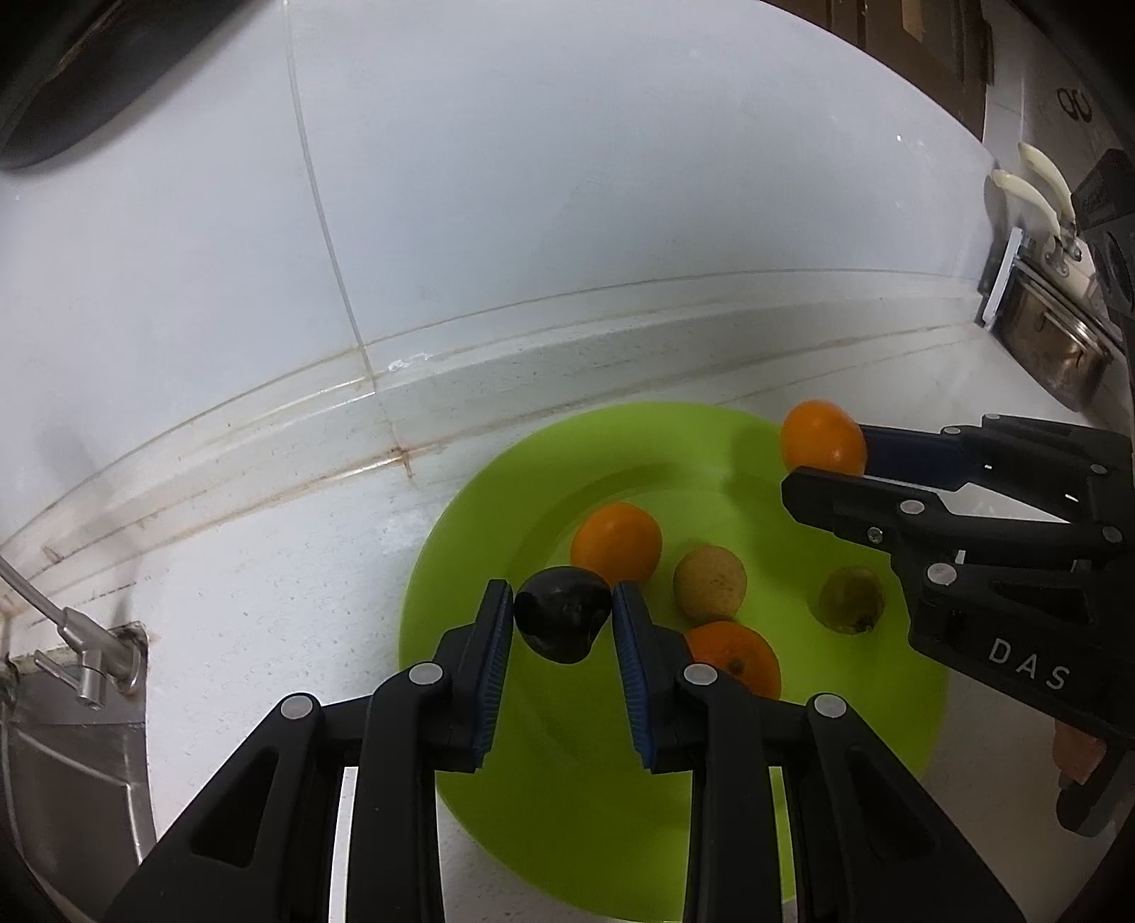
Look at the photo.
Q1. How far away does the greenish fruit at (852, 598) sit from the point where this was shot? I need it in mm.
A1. It's about 131 millimeters away.

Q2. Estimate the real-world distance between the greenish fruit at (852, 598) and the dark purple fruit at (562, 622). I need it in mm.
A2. My estimate is 109 millimeters.

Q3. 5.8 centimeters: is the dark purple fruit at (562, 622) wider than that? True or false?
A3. False

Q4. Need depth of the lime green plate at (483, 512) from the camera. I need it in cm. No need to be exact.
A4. The lime green plate at (483, 512) sits about 18 centimeters away.

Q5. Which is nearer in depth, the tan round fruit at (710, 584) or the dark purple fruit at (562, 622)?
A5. That's the dark purple fruit.

